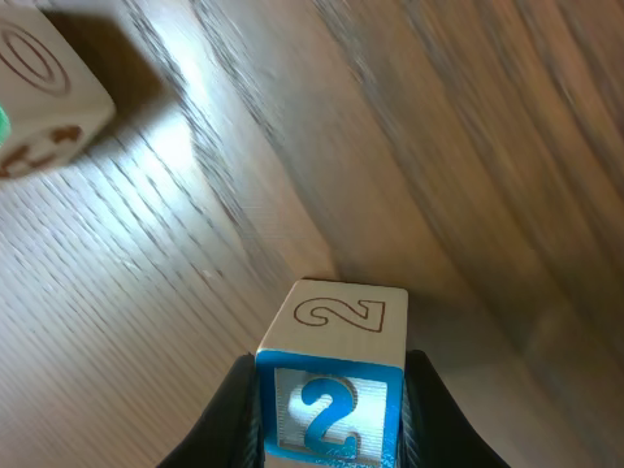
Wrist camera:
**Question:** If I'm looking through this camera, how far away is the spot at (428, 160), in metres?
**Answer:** 0.092 m.

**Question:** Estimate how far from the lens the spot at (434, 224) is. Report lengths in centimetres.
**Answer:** 9.7 cm.

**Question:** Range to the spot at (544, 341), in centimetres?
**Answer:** 10.1 cm.

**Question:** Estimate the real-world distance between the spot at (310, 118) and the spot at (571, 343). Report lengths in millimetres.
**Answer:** 82 mm.

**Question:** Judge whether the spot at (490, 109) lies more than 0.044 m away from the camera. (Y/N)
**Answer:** Y.

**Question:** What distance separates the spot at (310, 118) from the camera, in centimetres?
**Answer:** 9.6 cm.

